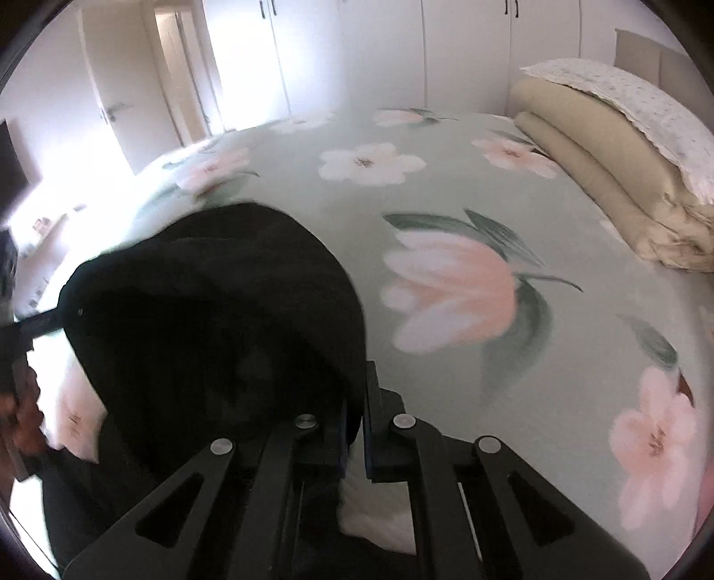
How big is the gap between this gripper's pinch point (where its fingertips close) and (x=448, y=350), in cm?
14.2

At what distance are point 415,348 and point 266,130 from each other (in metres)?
0.778

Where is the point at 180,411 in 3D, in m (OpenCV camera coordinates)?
(-0.115, 0.077, 0.141)

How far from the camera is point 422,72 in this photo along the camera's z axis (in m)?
1.009

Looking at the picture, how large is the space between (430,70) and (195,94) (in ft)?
7.288

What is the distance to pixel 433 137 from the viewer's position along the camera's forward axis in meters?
0.545

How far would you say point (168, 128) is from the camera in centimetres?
158.6

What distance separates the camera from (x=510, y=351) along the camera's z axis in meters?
0.231

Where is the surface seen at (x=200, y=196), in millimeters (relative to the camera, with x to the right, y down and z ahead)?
(-327, -207, 486)

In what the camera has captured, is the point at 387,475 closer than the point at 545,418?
Yes

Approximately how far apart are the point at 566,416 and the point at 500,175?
42.8 centimetres

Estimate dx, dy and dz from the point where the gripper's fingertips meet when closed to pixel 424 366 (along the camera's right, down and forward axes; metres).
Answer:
(0.062, 0.028, 0.104)

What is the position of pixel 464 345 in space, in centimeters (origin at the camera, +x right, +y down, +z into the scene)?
(10.4, 4.9, 24.2)

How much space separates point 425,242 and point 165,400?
319 mm

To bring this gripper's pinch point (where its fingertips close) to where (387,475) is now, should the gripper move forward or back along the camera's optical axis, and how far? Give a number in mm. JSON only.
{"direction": "back", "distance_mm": 69}

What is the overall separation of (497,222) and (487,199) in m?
0.061

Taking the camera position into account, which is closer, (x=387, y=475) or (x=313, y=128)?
(x=387, y=475)

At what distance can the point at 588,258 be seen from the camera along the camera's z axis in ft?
0.943

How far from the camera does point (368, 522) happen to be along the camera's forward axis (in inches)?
6.11

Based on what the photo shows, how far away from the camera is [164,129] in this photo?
5.073 ft

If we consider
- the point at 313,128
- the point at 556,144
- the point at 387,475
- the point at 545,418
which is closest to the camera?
the point at 387,475

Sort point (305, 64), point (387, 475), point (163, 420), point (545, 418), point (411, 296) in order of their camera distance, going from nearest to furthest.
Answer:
point (387, 475) → point (163, 420) → point (545, 418) → point (411, 296) → point (305, 64)

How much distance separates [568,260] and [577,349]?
5.58 inches

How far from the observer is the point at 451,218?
0.356m

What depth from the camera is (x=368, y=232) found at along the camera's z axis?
35.2 centimetres

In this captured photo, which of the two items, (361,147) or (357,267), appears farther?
(361,147)

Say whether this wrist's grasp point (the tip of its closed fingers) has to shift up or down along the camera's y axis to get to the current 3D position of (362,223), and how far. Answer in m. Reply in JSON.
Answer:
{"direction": "up", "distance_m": 0.133}
